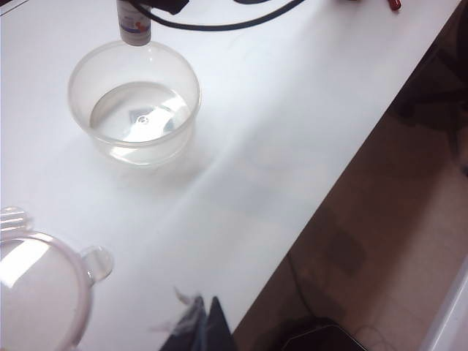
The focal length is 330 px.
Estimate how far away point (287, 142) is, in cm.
49.3
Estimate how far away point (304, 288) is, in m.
1.154
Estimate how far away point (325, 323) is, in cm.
111.8
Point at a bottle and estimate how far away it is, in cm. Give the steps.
Location: (134, 23)
Endpoints: (119, 23), (150, 23)
Size in the image = 150 - 119 = 31 px
True size ≈ 2.8 cm
Distance from the camera = focal length * true size / size in the image = 330 * 2.8 / 31 = 29.8 cm
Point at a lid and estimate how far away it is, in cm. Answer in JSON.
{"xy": [46, 279], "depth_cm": 36.6}
